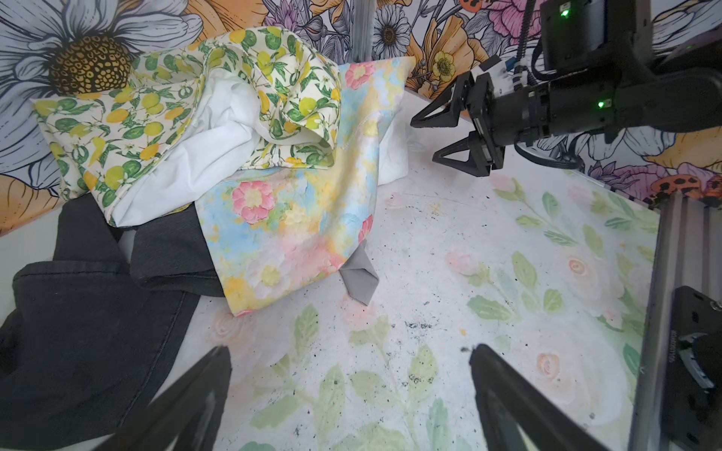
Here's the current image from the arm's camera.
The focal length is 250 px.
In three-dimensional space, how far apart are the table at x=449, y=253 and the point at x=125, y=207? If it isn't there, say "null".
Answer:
384 mm
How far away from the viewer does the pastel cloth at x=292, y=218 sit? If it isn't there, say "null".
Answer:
288 mm
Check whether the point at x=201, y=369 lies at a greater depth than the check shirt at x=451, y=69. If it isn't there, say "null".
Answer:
null
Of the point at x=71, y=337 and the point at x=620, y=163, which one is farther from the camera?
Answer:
the point at x=620, y=163
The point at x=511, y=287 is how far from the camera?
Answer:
336 mm
